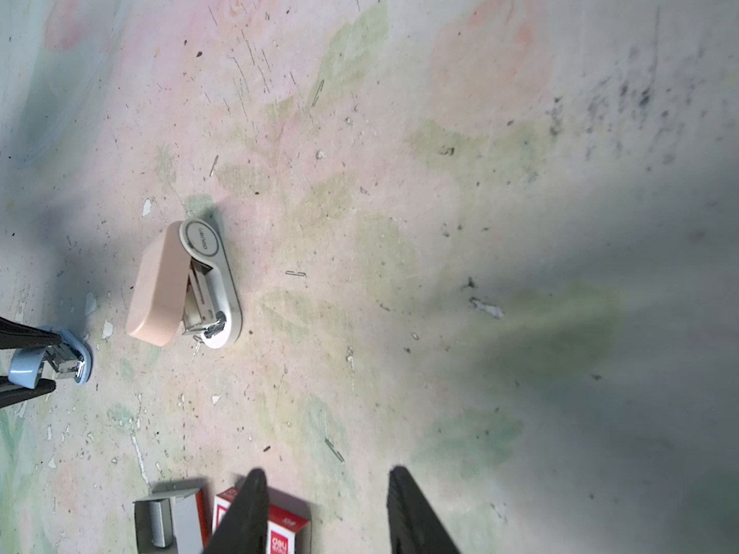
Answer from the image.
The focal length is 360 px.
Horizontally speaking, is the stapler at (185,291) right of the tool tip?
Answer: No.
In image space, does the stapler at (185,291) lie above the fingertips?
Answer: Yes.
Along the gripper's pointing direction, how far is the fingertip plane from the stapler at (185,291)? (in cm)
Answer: 9.2 cm.
